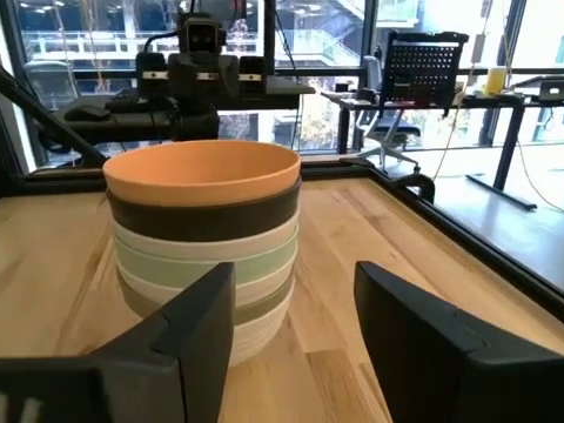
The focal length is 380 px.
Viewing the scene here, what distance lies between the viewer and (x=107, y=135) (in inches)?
41.26

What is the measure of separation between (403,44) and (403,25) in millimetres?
1692

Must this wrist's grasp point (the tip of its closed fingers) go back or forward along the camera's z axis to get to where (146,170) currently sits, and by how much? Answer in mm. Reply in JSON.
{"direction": "forward", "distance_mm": 209}

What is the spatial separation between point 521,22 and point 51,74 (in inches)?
186.00

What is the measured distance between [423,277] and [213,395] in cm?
44.9

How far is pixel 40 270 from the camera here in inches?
18.33

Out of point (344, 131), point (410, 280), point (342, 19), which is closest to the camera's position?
point (410, 280)

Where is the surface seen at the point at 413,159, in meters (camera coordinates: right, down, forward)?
(1.320, -0.529, 3.935)

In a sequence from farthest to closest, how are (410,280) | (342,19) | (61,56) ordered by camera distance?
1. (342,19)
2. (61,56)
3. (410,280)

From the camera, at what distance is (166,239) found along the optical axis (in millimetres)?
243

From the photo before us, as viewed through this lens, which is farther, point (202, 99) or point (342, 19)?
point (342, 19)

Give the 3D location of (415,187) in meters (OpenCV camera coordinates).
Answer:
(0.251, -0.045, 0.735)

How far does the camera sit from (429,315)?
0.241 feet

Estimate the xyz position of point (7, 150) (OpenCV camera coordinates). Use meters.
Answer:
(-0.507, -0.112, 0.676)

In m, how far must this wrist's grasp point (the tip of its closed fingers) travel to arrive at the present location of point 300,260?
0.407

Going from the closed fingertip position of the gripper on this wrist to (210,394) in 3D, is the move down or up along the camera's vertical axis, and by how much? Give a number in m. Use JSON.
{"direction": "down", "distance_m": 0.019}

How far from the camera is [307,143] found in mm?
3701

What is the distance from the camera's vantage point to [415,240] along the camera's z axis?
579 mm

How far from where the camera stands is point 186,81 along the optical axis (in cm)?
52.1

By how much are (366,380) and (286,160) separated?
200 mm

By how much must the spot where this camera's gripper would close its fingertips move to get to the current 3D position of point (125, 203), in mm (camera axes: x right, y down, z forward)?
(-107, -24, 133)

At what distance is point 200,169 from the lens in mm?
358

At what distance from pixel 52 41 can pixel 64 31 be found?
0.140m

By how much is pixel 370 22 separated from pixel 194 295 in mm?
4108

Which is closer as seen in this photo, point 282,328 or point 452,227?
point 282,328

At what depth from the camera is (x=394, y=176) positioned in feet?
2.569

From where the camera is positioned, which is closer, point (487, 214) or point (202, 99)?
point (202, 99)
